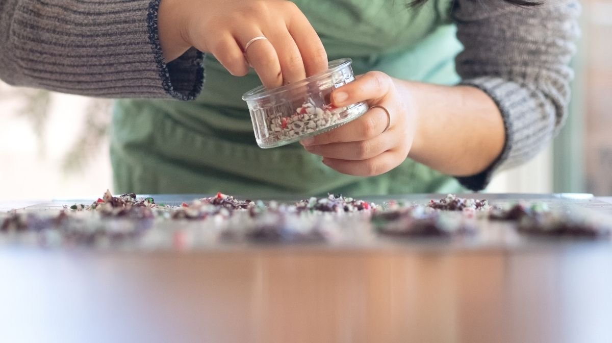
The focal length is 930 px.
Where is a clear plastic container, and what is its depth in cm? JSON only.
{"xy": [301, 107], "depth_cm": 62.4}
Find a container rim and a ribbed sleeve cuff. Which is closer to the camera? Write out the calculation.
Container rim: at (302, 82), depth: about 62.4 cm
Ribbed sleeve cuff: at (514, 126), depth: about 81.9 cm
Depths: 62.4 < 81.9
Closer to the camera: container rim
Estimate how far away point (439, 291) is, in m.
0.468
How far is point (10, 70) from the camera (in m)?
0.758
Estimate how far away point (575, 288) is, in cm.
47.5
